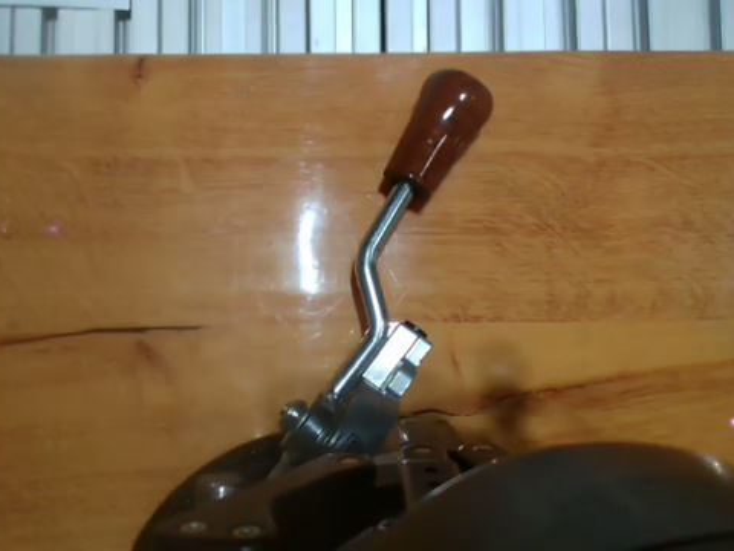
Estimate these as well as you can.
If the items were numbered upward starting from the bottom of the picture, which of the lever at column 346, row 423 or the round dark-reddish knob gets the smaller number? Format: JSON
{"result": "the lever"}
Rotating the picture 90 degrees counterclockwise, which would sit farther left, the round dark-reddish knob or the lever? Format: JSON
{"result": "the round dark-reddish knob"}
